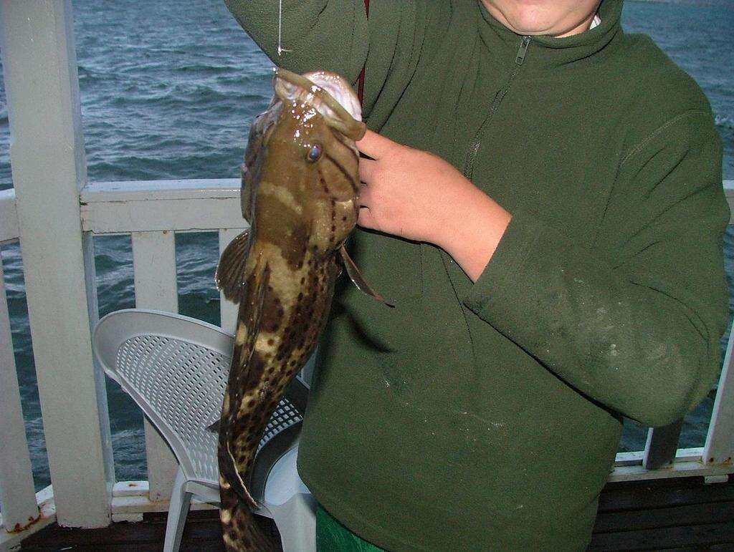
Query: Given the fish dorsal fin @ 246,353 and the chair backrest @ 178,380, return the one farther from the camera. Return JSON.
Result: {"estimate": "chair backrest"}
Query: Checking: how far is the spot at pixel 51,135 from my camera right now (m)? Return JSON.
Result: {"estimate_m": 2.066}
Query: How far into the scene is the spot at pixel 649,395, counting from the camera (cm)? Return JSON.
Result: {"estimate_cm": 127.8}
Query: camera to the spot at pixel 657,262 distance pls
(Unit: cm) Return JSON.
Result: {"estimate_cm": 129.4}
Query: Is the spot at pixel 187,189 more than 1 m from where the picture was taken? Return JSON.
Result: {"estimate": true}
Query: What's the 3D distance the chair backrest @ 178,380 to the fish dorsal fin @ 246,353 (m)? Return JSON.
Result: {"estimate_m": 0.628}
